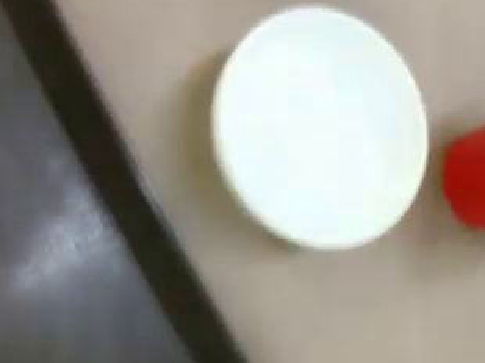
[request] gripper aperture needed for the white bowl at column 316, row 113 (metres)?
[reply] approx. 0.112 metres
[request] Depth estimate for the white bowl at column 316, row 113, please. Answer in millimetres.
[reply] approx. 283 millimetres
